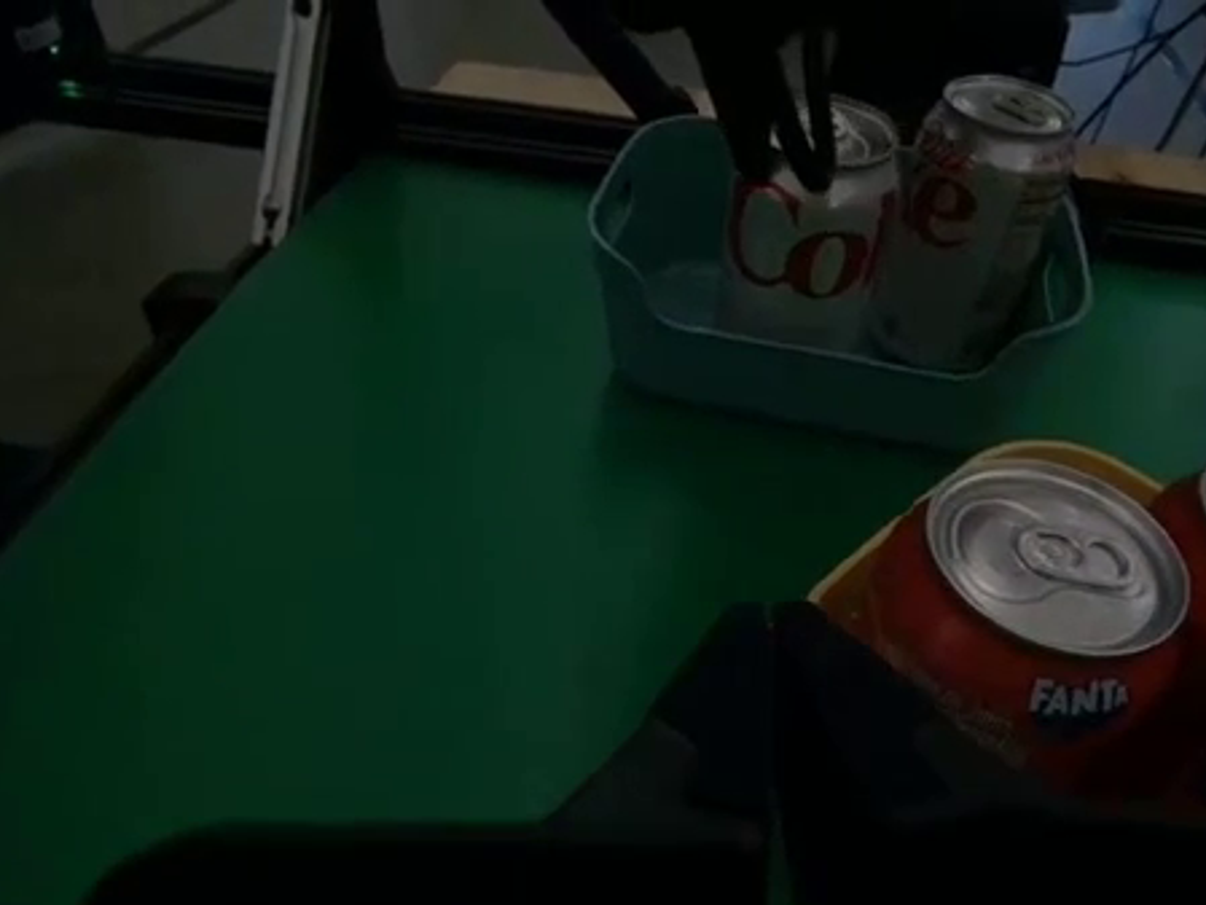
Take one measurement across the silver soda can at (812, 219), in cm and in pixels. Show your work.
True span ≈ 6.3 cm
Opposite edges: (732, 204), (885, 234)
Span in the image = √((885 - 732)² + (234 - 204)²) = 156 px
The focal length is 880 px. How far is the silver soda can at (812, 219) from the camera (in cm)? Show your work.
Depth = focal length × true span / span in the image = 880 × 6.3 / 156 = 35.5 cm
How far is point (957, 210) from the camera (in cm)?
36.2
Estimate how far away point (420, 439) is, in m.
0.372
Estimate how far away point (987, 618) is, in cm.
16.8
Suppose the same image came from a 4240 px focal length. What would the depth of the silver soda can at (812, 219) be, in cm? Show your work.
Depth = focal length × true span / span in the image = 4240 × 6.3 / 156 = 171.2 cm
